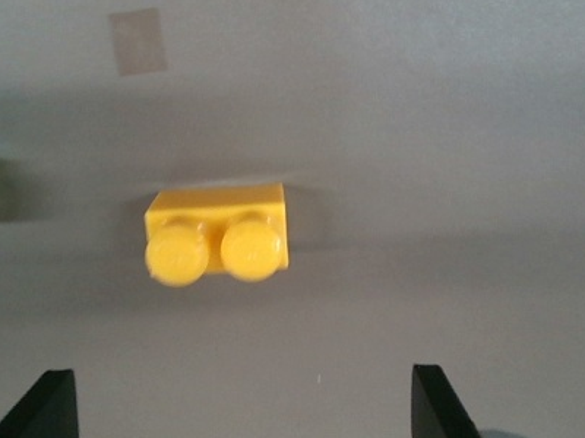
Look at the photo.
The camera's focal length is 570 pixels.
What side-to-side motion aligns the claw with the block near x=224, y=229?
Left: 0.6 inches
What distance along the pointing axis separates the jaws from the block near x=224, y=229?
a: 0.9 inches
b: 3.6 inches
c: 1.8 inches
b
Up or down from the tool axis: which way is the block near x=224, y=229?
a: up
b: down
a
